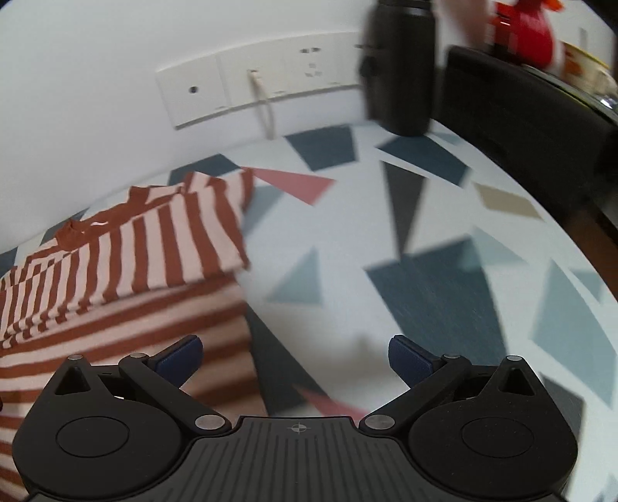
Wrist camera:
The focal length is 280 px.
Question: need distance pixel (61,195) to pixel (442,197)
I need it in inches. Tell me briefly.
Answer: It comes to 22.9 inches.

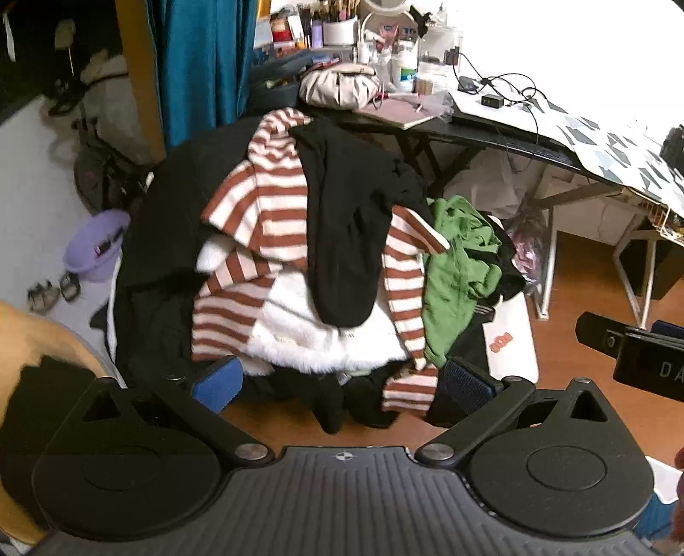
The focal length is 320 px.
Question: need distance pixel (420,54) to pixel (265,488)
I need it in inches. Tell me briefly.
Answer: It comes to 44.5 inches.

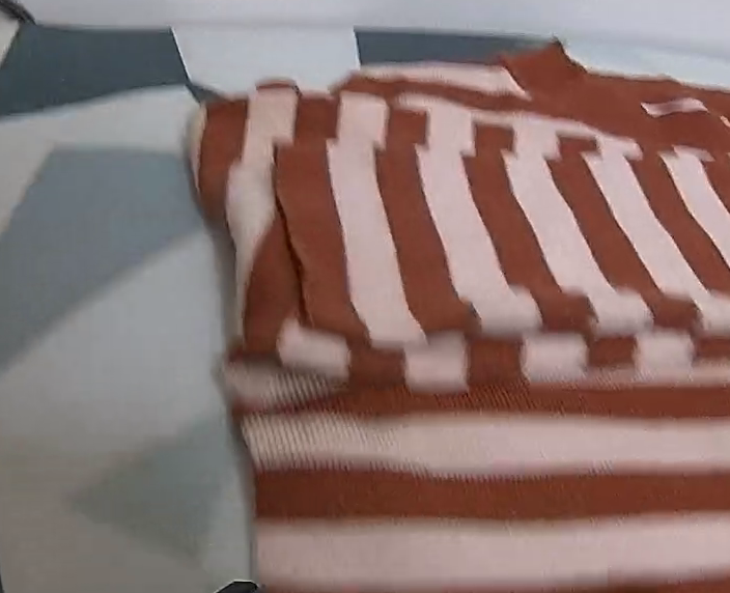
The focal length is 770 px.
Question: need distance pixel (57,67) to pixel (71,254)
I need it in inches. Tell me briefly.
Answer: It comes to 5.8 inches.

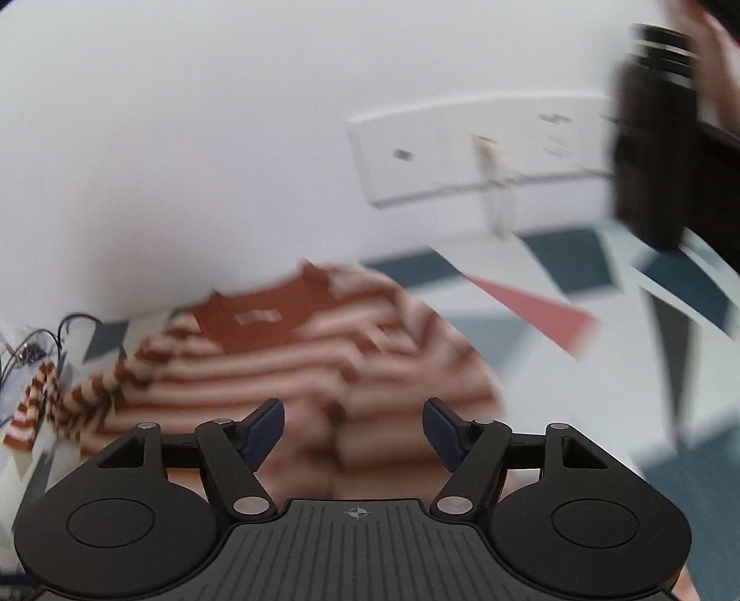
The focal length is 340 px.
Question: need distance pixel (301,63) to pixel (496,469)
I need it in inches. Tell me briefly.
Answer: It comes to 14.1 inches.

